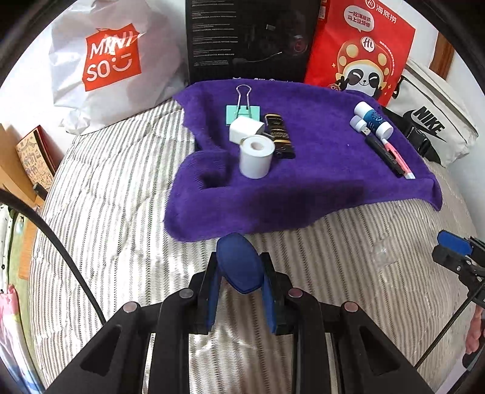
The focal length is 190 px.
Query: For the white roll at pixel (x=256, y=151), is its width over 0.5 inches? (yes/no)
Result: Yes.
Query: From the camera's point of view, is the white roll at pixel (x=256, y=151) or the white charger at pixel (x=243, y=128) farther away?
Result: The white charger.
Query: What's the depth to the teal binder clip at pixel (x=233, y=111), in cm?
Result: 20.3 centimeters.
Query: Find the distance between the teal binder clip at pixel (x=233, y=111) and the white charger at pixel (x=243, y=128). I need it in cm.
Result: 5.0 centimeters.
